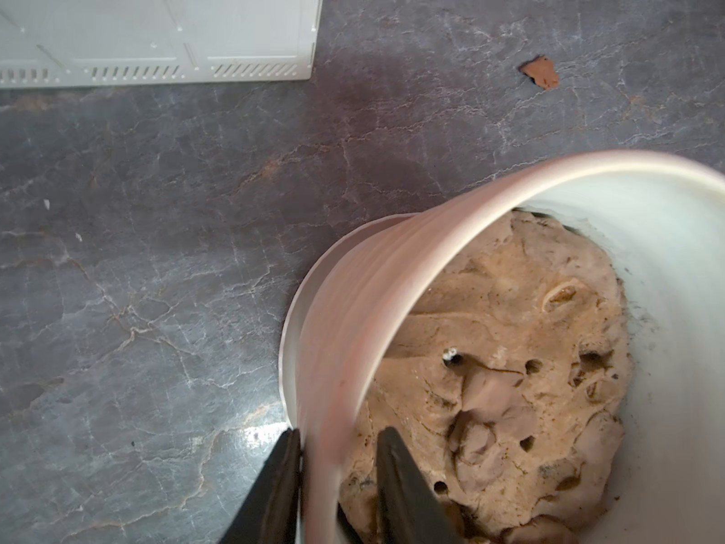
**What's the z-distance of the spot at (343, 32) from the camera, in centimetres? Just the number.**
24.9

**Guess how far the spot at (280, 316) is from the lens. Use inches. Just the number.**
9.4

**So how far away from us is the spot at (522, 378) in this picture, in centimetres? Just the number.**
14.2

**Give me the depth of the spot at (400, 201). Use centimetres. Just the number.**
26.3

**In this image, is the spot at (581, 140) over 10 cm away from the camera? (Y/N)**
Y

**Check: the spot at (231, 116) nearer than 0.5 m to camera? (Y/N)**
Y

